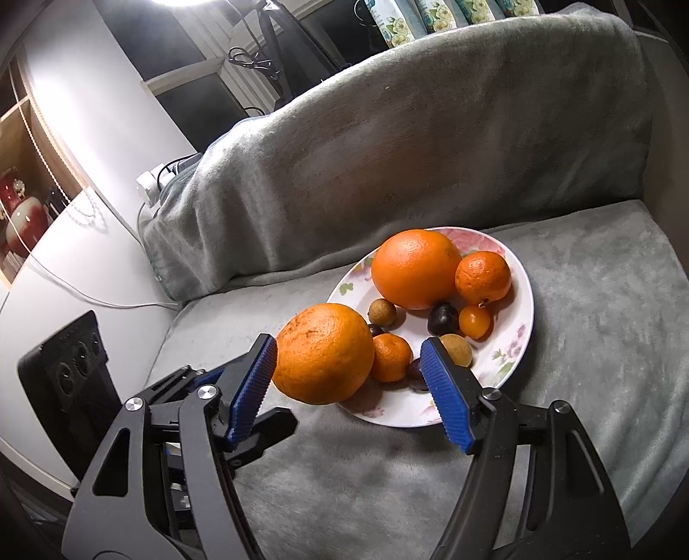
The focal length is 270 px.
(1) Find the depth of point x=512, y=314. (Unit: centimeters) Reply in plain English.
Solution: The distance between the lens and point x=512, y=314 is 15.4 cm.
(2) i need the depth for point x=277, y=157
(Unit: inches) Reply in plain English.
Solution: Measured from the camera, point x=277, y=157 is 9.4 in away.
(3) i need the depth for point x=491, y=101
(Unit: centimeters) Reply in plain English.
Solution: Relative to the camera, point x=491, y=101 sits at a depth of 15.5 cm.
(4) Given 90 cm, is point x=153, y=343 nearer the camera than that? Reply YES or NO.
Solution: YES.
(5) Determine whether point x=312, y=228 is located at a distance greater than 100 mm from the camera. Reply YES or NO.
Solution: YES.
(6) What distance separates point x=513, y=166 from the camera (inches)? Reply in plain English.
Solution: The distance from the camera to point x=513, y=166 is 7.4 in.
